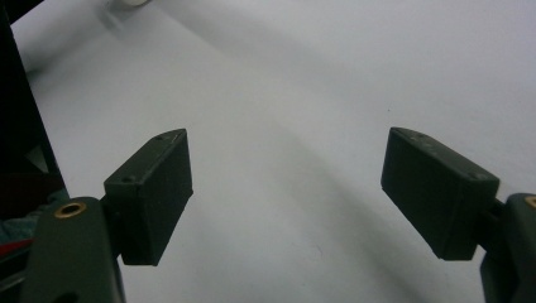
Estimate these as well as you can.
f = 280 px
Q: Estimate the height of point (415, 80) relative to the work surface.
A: 0 mm.
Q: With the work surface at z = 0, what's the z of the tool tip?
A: 39 mm.
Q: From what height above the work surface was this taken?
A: 137 mm.
